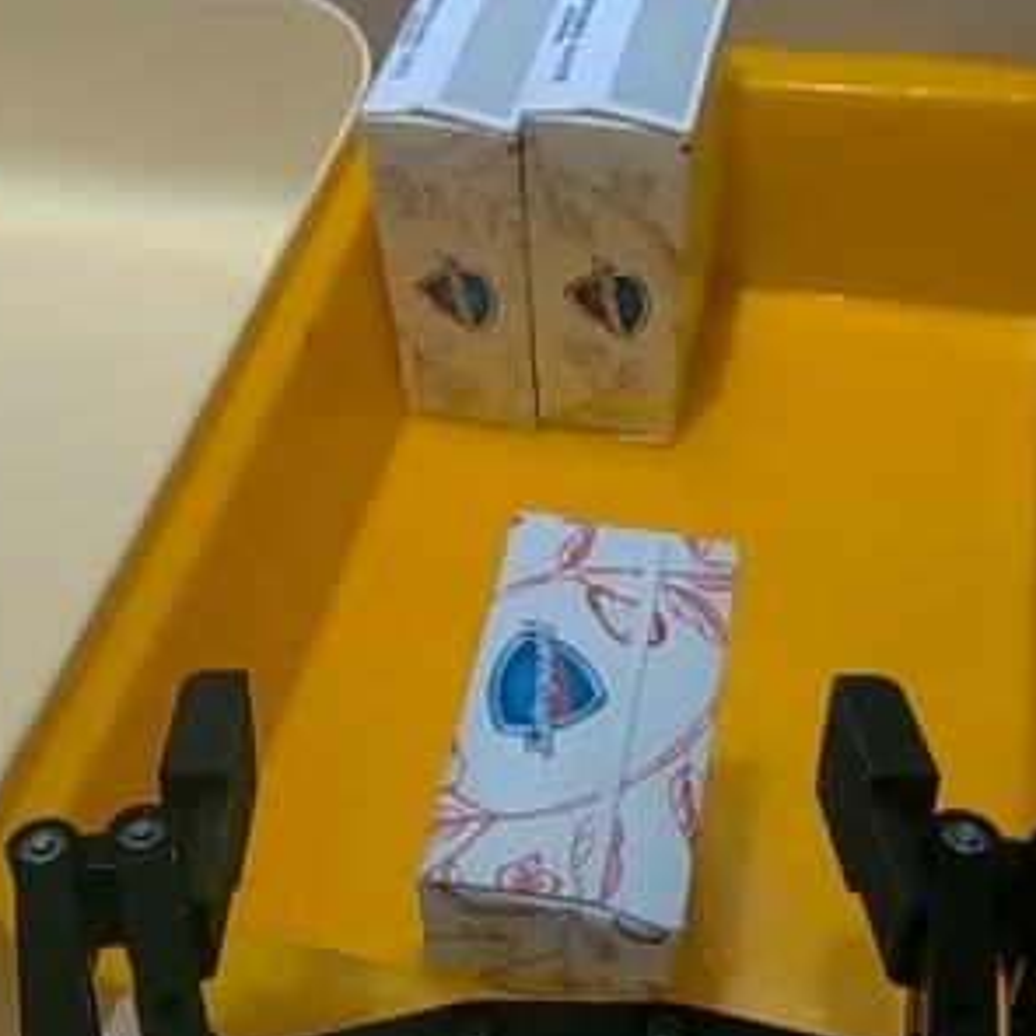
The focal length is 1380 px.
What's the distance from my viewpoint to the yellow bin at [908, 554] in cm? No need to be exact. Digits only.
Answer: 32
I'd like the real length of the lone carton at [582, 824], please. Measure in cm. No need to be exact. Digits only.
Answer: 6
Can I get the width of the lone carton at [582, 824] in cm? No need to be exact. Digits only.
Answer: 3
